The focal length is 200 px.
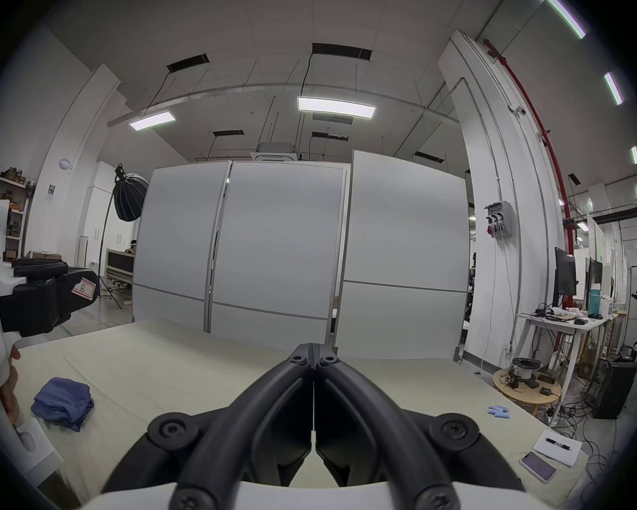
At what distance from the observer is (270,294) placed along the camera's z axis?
1.504 m

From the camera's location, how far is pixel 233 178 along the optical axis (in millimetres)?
1592

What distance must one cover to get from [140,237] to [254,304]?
1400 millimetres

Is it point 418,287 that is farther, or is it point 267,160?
point 267,160

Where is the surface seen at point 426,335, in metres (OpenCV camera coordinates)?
(0.905, 0.661, 1.473)

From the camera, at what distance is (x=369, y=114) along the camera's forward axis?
2.750m

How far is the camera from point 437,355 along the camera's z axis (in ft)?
4.784

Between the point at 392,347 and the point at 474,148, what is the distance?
286.2 centimetres

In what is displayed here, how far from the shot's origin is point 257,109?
16.528 feet

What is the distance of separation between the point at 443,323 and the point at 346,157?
294.91 inches

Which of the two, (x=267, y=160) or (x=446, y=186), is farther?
(x=267, y=160)

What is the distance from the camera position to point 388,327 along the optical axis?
57.95 inches

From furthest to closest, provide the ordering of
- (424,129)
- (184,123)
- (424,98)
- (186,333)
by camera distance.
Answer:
1. (184,123)
2. (424,129)
3. (424,98)
4. (186,333)

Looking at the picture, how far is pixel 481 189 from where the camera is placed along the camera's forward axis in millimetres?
2035

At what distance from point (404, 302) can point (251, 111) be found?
6618 millimetres

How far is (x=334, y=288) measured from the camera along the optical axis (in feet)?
4.970

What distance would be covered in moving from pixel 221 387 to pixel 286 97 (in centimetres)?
627.8

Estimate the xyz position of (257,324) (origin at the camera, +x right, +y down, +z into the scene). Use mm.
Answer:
(-476, 538, 1480)

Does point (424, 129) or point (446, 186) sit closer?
point (446, 186)

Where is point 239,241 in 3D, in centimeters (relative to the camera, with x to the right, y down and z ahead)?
(-62.2, -11.0, 154.0)

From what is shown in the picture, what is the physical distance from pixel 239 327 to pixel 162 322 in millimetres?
612

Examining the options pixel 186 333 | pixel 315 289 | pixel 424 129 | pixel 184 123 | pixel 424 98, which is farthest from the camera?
pixel 184 123

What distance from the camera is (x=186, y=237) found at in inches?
60.11
